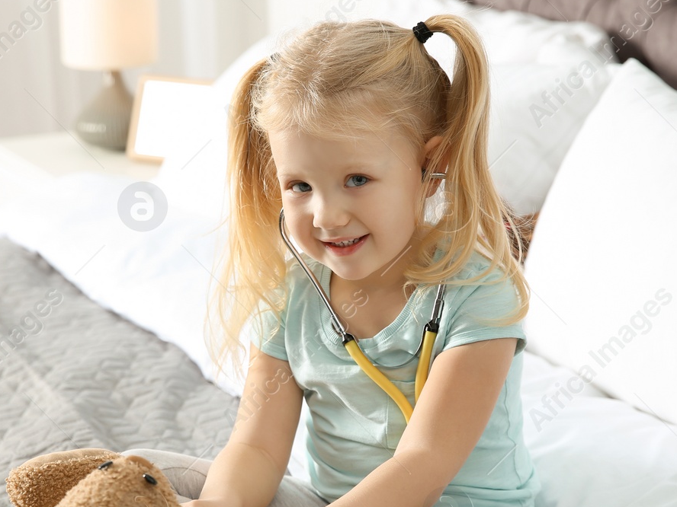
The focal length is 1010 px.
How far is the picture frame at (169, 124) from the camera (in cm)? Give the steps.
Edge pixels: (131, 116), (211, 116)
True span ≈ 19.7 cm
Apparent span = 211 − 131 = 80 px
Depth = focal length × true span ÷ apparent span = 1010 × 19.7 ÷ 80 = 248.7 cm
